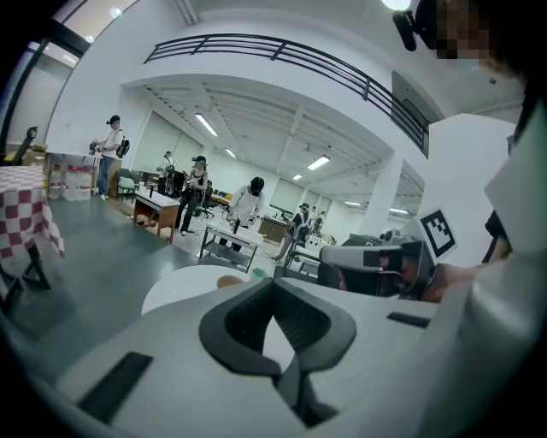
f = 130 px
true distance the surface at 269,164 to the surface at 210,237 - 11.1ft.
distance from camera to the surface at 269,164 - 15.3ft.
the surface at 189,215 distance from viewpoint - 7.6ft.
estimated depth of the surface at 356,156 - 7.9ft.
the surface at 346,164 observed depth - 9.7ft.
